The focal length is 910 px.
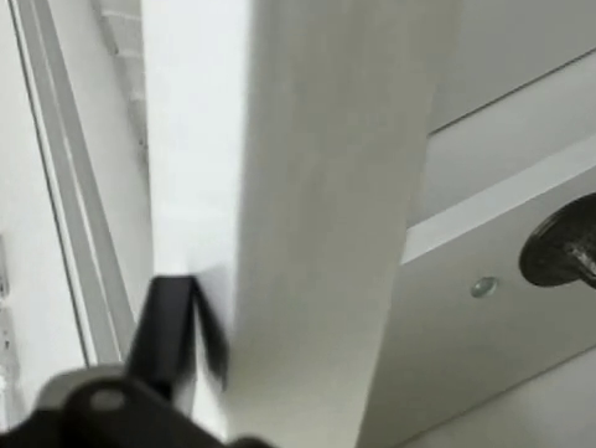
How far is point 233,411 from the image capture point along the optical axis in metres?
0.164

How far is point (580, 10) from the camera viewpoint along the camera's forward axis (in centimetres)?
96.5

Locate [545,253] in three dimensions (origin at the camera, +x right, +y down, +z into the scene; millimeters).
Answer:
(181, 21, 670)

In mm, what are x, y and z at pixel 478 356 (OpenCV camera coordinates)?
(154, 113, 787)

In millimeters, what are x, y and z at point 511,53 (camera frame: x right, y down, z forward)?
(229, -184, 980)

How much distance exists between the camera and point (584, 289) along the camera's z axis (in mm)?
756

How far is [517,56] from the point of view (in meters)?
0.986

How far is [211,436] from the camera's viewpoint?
0.105 m

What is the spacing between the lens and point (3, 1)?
91.7 cm

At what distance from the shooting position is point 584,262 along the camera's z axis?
0.671 meters

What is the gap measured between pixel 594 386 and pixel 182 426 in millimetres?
822

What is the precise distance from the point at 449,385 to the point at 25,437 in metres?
0.727

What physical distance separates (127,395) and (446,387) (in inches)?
28.60

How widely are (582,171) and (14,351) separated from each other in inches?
16.25

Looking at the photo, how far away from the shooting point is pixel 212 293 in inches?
5.99

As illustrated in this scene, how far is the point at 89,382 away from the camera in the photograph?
0.388ft
